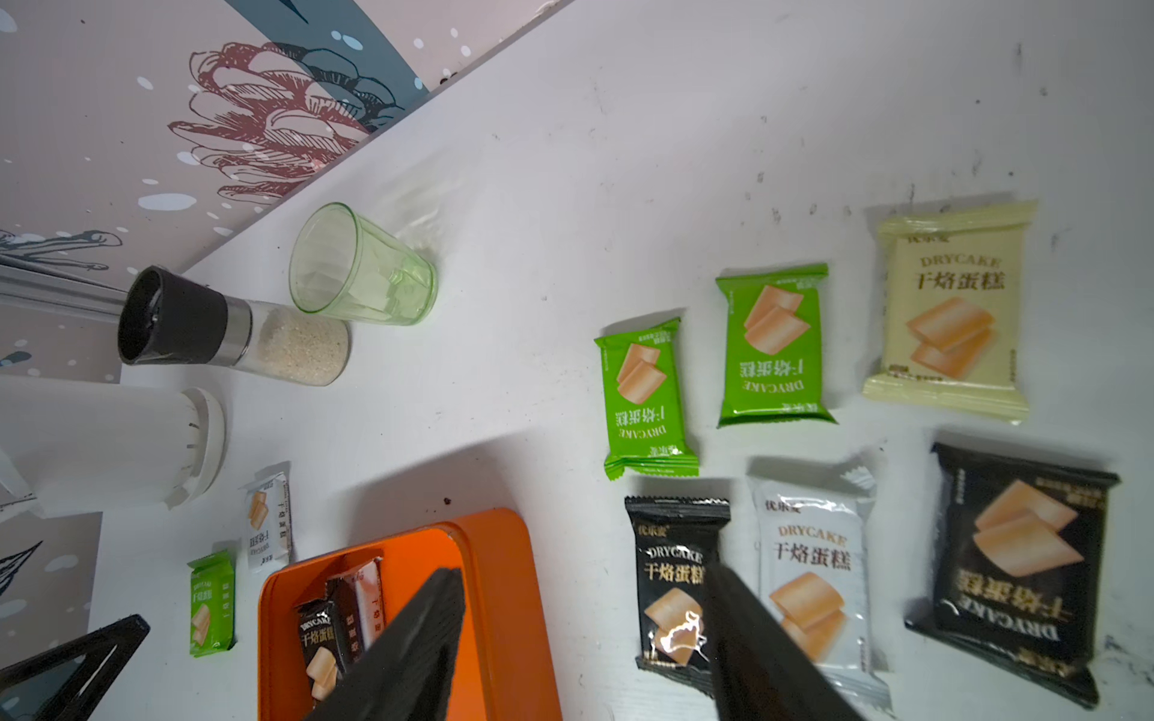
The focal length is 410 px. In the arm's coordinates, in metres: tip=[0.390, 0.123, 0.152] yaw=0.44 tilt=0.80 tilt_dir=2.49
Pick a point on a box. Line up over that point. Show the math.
Box: at (500, 594)
Spot straight below the gripper: (685, 517)
Gap right in the picture ≈ -0.097 m
Gap up in the picture ≈ -0.041 m
Picture right, in the arm's axes = (cos(yaw), sin(yaw)) = (cos(0.44), sin(0.44)) = (0.905, 0.426)
Picture up, in the arm's axes = (-sin(yaw), cos(yaw)) = (-0.426, 0.905)
Move = gap right × picture right + gap up × picture up = -0.097 × (0.905, 0.426) + (-0.041) × (-0.426, 0.905) = (-0.070, -0.078) m
Goal = tip + move = (0.390, 0.123) + (-0.070, -0.078) = (0.320, 0.045) m
Distance to move = √((-0.070)² + (-0.078)²) = 0.105 m
Lined up to begin with (within 0.02 m)? 0.105 ≥ 0.02, so no
